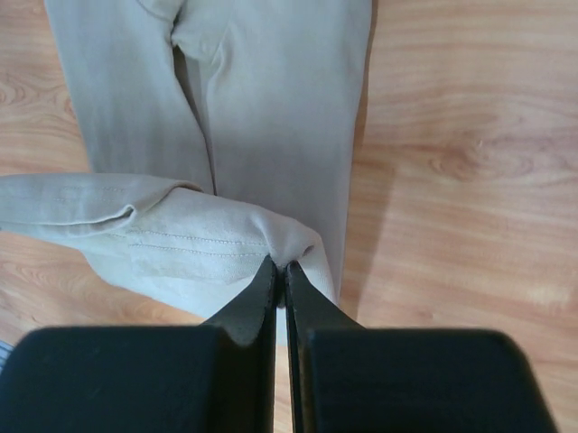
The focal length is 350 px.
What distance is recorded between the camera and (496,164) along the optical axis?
171 mm

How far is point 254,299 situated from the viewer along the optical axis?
0.309 ft

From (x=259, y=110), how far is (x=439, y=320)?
170 mm

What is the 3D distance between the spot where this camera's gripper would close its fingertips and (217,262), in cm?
3.3

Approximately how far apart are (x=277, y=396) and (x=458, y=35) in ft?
0.55

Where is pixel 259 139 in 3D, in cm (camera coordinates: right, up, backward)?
(-1.5, 4.6, -21.4)

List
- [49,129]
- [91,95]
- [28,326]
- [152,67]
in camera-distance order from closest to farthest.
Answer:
1. [152,67]
2. [91,95]
3. [49,129]
4. [28,326]

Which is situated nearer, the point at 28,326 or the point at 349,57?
the point at 349,57

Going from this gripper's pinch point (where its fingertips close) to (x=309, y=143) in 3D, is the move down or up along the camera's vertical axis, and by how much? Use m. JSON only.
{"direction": "up", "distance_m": 0.061}

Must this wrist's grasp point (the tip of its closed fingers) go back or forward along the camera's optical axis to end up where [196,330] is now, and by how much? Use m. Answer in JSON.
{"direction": "back", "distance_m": 0.115}

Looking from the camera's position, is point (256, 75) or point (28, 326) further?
point (28, 326)

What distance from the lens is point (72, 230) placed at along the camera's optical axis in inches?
7.17

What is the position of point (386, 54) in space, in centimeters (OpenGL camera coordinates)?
(5.0, 8.0, -17.3)

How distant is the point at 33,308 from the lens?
457mm

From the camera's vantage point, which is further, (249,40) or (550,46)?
(249,40)

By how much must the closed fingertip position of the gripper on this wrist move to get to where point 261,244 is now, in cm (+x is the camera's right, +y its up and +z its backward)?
(-0.9, 0.8, -0.2)

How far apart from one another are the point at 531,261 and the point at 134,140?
0.27 m

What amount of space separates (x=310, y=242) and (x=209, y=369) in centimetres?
11.8

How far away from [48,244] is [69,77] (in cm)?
20.3

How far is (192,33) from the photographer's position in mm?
200

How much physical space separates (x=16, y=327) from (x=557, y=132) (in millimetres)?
655

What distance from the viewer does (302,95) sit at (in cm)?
19.3

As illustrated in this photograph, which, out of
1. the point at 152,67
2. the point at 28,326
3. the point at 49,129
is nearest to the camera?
the point at 152,67

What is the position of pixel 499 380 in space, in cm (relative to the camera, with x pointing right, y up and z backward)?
(1.9, -1.5, -3.1)

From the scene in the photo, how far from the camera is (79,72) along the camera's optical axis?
0.26 metres

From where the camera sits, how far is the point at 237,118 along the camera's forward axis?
0.21 metres

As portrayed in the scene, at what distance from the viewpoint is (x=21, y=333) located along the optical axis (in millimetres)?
508
